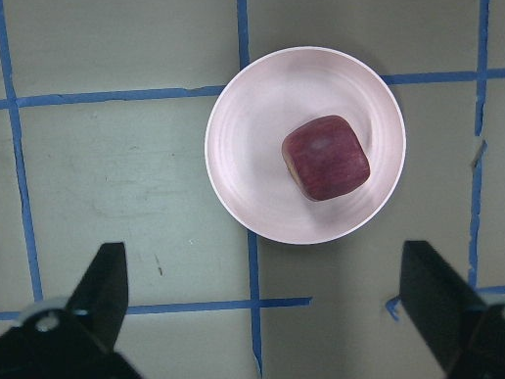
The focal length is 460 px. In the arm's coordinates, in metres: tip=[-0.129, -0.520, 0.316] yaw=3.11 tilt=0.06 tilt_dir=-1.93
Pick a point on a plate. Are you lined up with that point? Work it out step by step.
Plate: pixel (295, 85)
Spot straight below the gripper: (243, 134)
Gap right in the picture: about 0.052 m
Gap up in the picture: about 0.049 m
Picture right, in the arm's axes = (cos(yaw), sin(yaw)) = (cos(3.11), sin(3.11)) = (-1.000, 0.032)
Picture up, in the arm's axes = (-sin(yaw), cos(yaw)) = (-0.032, -1.000)
Move = gap right * picture right + gap up * picture up = 0.052 * (-1.000, 0.032) + 0.049 * (-0.032, -1.000) = (-0.054, -0.047) m
New position = tip + move = (-0.129, -0.520) + (-0.054, -0.047) = (-0.183, -0.567) m
Length of the move = sqrt((-0.054)^2 + (-0.047)^2) = 0.072 m
Lined up (within 0.02 m)? 0.072 >= 0.02, so no
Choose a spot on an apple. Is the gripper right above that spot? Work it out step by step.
Apple: pixel (325, 159)
Spot straight below the gripper: (243, 134)
Gap right in the picture: about 0.069 m
Gap up in the picture: about -0.012 m
Picture right, in the arm's axes = (cos(yaw), sin(yaw)) = (cos(3.11), sin(3.11)) = (-1.000, 0.032)
Picture up, in the arm's axes = (-sin(yaw), cos(yaw)) = (-0.032, -1.000)
Move = gap right * picture right + gap up * picture up = 0.069 * (-1.000, 0.032) + (-0.012) * (-0.032, -1.000) = (-0.069, 0.014) m
New position = tip + move = (-0.129, -0.520) + (-0.069, 0.014) = (-0.198, -0.506) m
Length of the move = sqrt((-0.069)^2 + 0.014^2) = 0.070 m
Lined up (within 0.02 m)? 0.070 >= 0.02, so no
